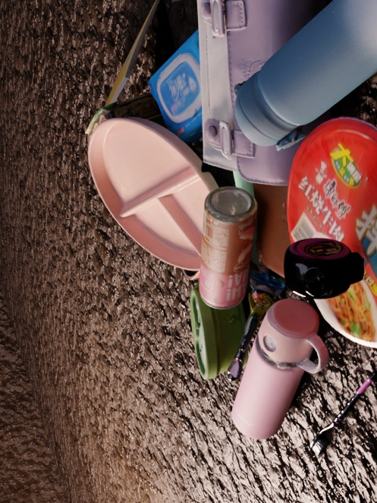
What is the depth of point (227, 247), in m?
0.758
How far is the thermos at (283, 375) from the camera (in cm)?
79.5
